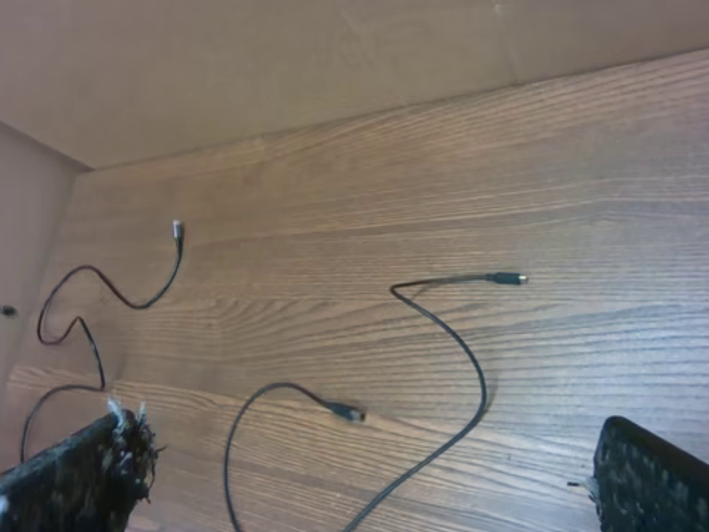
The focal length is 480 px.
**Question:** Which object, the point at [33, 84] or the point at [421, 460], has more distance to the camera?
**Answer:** The point at [33, 84].

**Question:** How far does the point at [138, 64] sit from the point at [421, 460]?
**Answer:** 57.9 cm.

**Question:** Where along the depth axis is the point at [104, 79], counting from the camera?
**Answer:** 66.0 cm.

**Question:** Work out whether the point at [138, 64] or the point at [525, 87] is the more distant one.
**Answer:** The point at [138, 64].

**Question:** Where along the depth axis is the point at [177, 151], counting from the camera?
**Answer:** 83.0 cm.

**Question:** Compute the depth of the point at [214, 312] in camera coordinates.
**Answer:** 66.5 cm.

